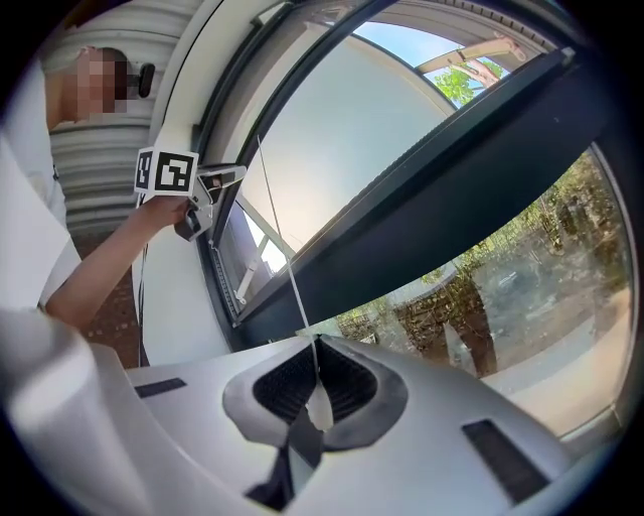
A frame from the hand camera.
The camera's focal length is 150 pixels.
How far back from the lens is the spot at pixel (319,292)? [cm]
19.7

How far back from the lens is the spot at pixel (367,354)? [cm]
7.6

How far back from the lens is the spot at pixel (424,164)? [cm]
9.5

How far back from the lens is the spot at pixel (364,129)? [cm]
37.4

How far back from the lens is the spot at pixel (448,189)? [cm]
9.5

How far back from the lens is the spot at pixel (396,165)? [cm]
11.3

